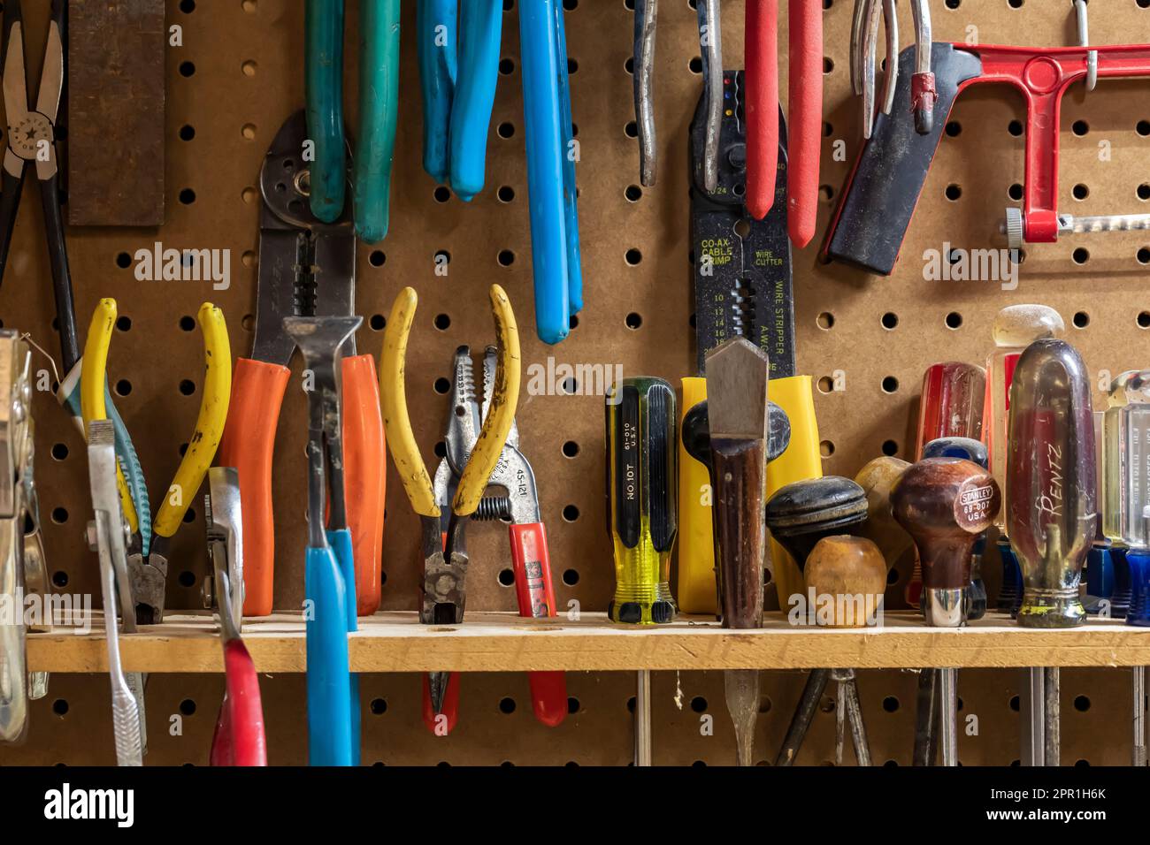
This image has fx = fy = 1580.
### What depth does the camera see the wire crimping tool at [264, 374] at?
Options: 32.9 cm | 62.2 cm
62.2 cm

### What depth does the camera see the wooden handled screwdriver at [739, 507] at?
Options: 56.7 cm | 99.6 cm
56.7 cm

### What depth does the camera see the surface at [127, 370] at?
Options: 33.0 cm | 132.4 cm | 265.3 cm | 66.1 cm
66.1 cm

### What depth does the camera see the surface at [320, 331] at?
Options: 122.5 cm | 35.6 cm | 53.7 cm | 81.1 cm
53.7 cm

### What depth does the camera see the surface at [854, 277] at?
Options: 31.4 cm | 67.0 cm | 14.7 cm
67.0 cm

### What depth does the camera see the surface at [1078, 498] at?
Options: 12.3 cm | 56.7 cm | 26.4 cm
56.7 cm

